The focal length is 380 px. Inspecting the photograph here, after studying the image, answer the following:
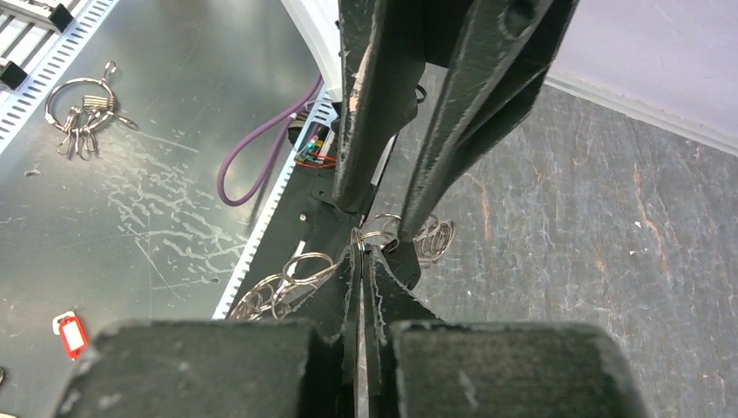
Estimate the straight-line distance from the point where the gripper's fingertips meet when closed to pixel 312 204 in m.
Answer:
0.359

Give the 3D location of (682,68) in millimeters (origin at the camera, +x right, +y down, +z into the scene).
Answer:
(499, -224, 590)

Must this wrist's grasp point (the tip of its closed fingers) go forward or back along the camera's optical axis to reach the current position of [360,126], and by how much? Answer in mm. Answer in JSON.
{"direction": "back", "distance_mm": 19}

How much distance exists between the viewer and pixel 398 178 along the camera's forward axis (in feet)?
1.745

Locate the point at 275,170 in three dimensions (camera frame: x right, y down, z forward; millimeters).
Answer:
(-124, -54, 511)

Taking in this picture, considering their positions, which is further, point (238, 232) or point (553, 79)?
point (553, 79)

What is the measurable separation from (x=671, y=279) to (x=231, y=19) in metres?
0.755

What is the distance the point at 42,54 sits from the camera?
0.521 meters

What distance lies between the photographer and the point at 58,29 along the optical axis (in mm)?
529

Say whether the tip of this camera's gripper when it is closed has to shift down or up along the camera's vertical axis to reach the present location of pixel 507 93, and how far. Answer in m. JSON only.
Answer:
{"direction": "up", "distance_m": 0.058}

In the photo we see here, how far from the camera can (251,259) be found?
1.552 ft

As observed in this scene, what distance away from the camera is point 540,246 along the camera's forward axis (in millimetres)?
526

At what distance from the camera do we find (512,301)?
0.498 meters

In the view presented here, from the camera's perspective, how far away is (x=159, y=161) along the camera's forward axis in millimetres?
495

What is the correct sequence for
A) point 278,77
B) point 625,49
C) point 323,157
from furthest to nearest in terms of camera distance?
1. point 625,49
2. point 278,77
3. point 323,157

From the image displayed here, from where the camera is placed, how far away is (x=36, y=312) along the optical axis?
42.8cm

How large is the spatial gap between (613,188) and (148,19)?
2.442ft

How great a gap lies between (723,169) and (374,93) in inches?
29.13

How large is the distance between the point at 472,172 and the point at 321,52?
282 millimetres

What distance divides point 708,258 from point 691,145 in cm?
18.6

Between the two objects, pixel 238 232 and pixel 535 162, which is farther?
pixel 535 162

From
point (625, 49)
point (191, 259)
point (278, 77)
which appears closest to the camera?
point (191, 259)

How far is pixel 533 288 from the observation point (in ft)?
1.659

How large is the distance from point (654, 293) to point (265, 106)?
610 millimetres

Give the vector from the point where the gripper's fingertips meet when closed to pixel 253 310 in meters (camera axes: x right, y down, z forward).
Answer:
(-0.136, 0.104, 0.305)

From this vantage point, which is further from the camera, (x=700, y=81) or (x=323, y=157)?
(x=700, y=81)

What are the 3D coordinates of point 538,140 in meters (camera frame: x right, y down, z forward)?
(0.263, -0.107, 0.577)
